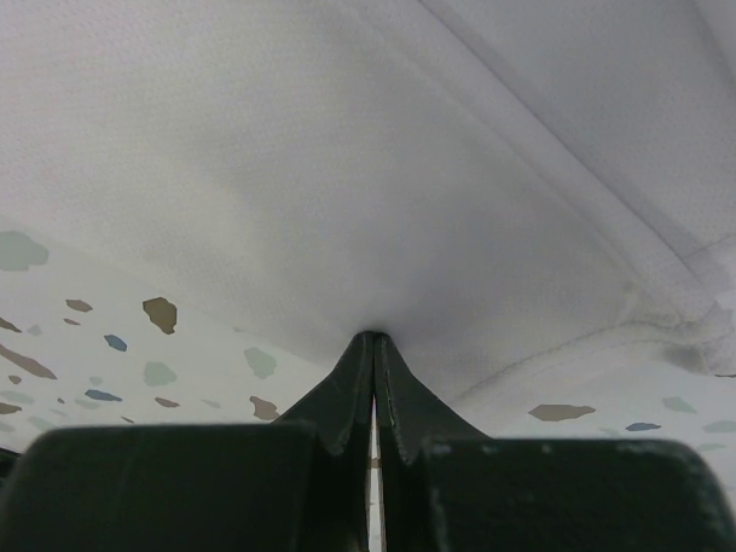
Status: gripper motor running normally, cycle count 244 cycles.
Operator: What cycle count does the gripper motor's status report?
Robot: The status reports a count of 244 cycles.
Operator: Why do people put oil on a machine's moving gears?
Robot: Oil reduces friction between the gears, so they run smoothly and wear out more slowly.
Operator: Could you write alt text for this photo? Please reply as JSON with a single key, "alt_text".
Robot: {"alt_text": "Close-up from a gripper camera, with two dark jaws at the bottom edge meeting over pale fabric on a speckled surface."}
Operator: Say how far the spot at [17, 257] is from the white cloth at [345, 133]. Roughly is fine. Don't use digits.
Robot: Eleven centimetres
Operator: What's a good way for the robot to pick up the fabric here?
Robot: Pinch a raised fold or an edge gently and lift slowly so the fabric doesn't slip or snag.
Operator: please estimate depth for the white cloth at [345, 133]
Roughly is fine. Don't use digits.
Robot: Ten centimetres
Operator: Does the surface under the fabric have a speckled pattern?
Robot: Yes, it's dotted with irregular flecks.
